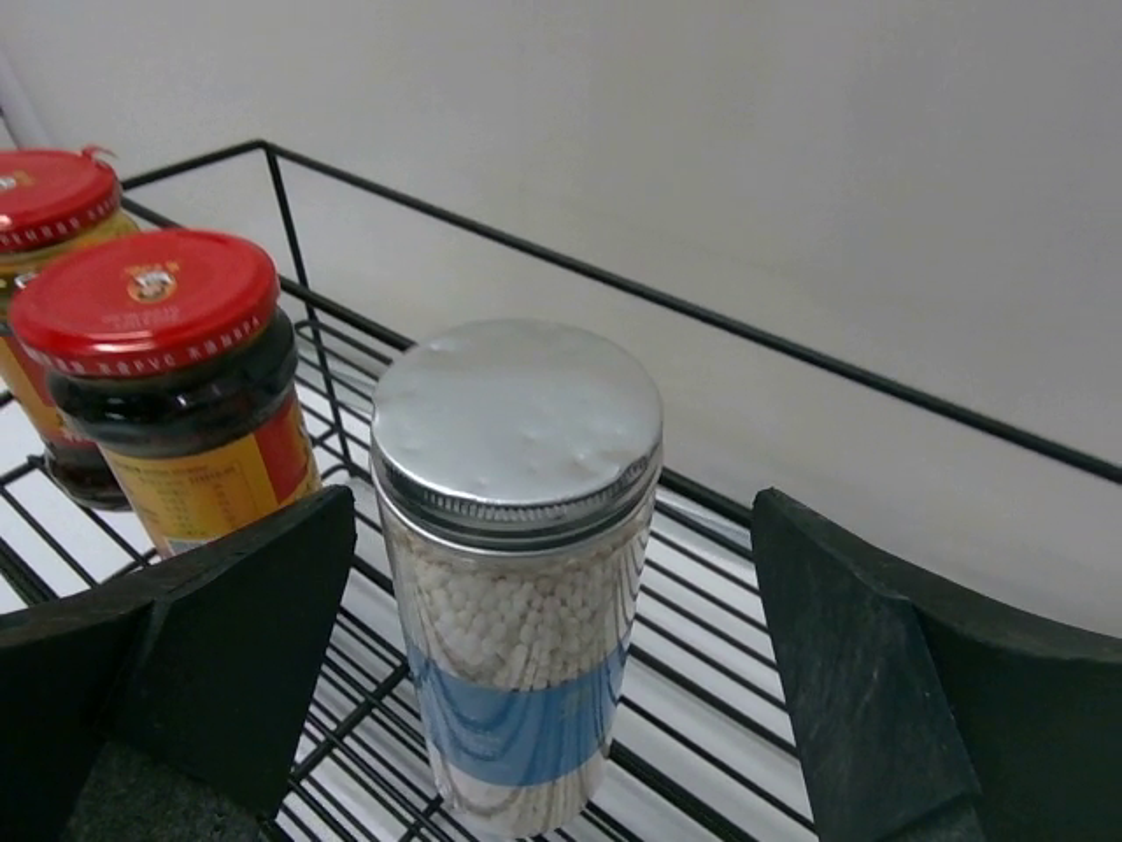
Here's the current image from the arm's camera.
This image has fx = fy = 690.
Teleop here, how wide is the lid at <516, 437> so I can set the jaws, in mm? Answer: about 54 millimetres
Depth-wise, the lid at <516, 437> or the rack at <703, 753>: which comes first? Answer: the lid
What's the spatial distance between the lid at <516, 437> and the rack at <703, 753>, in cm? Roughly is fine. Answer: about 30 centimetres
